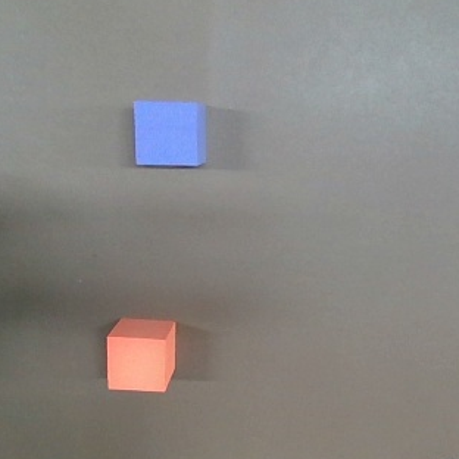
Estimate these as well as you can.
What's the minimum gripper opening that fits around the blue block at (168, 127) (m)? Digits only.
0.066
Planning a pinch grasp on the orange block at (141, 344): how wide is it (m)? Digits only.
0.069
